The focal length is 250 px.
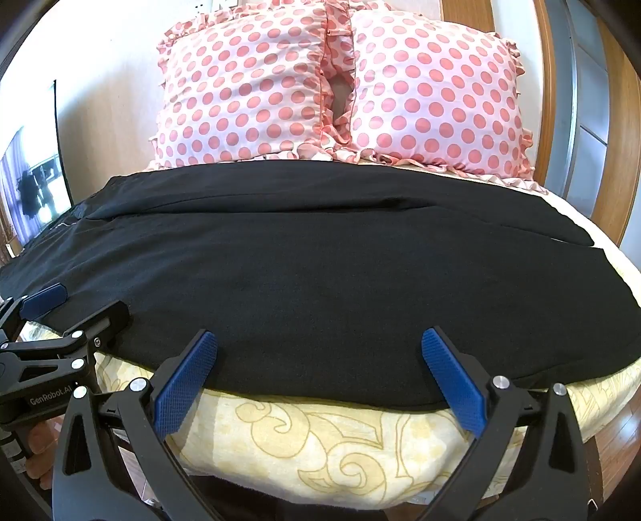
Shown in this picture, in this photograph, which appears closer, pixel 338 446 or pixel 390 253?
pixel 338 446

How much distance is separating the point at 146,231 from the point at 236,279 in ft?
0.526

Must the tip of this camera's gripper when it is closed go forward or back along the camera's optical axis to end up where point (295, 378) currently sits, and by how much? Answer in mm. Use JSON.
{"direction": "back", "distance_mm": 31}

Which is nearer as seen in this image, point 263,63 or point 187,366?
point 187,366

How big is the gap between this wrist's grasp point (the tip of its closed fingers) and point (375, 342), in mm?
30

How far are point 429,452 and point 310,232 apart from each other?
17.1 cm

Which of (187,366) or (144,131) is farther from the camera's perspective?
(144,131)

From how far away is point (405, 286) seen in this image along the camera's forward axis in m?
0.144

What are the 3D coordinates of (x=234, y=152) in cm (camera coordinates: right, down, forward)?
(-17.6, -22.1, 45.2)

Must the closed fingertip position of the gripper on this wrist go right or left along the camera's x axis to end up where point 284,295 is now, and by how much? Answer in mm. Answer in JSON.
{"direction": "left", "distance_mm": 22}

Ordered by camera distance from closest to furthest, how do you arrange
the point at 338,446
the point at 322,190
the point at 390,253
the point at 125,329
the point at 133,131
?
1. the point at 338,446
2. the point at 125,329
3. the point at 390,253
4. the point at 322,190
5. the point at 133,131

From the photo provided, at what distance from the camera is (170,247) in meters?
0.190

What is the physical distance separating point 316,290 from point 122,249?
0.649ft

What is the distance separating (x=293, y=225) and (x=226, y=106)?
0.398 m

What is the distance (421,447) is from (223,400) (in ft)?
0.276

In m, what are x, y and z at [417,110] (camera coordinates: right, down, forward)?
(0.176, -0.272, 0.363)

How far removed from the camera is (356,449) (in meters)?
0.072

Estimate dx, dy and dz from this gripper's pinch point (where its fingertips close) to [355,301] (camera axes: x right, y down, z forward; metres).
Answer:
(0.018, -0.014, 0.007)

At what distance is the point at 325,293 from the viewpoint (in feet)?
0.466

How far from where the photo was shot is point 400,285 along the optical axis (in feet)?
0.474

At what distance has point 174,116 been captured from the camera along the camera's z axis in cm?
42.8

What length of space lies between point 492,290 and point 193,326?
0.604ft

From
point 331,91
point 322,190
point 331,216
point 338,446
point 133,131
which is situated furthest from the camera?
point 133,131

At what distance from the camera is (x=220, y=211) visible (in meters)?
0.246

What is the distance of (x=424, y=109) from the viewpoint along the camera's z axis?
0.357m

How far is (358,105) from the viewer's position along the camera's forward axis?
42.9 cm

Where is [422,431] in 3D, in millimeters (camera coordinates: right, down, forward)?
(41, 68, 75)
